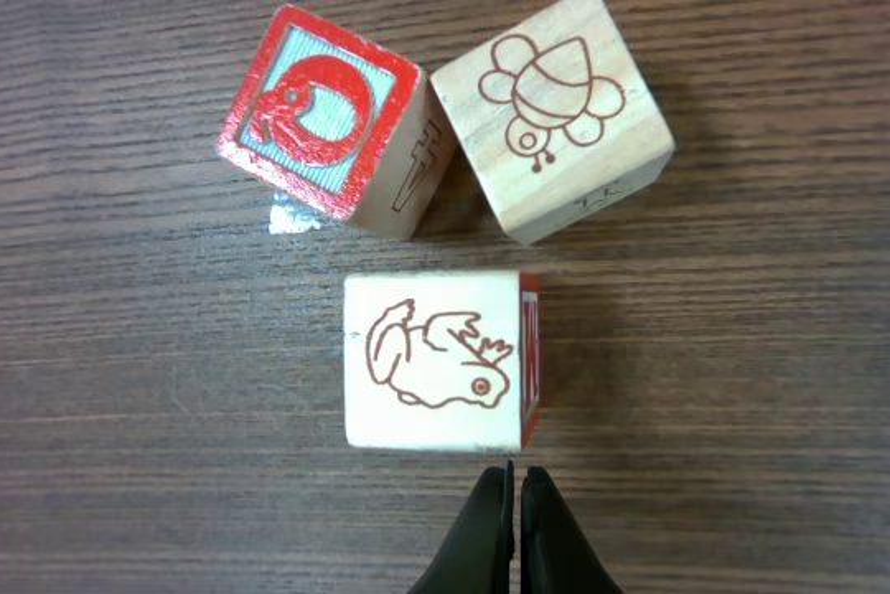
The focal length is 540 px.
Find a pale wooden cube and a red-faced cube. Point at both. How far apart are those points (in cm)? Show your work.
Pale wooden cube: pixel (566, 141), depth ≈ 8.4 cm
Red-faced cube: pixel (335, 131), depth ≈ 9.1 cm
Difference in the image plane ≈ 3.9 cm
Depth difference = 9.1 − 8.4 = 0.7 cm
Distance = √(difference in the image plane² + depth difference²) = √(3.9² + 0.7²) = 4.0 cm
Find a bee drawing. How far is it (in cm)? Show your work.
Location: (566, 99)
Opposite edges: (522, 35), (580, 146)
Apparent size = √((580 − 522)² + (146 − 35)²) = 125 px
Physical size ≈ 2.0 cm
Distance from the camera = focal length × physical size / apparent size = 540 × 2.0 / 125 = 8.6 cm
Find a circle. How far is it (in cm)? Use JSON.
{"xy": [482, 386], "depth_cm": 8.6}
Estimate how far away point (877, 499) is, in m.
0.106
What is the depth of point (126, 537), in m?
0.132
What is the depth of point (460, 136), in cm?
8.7
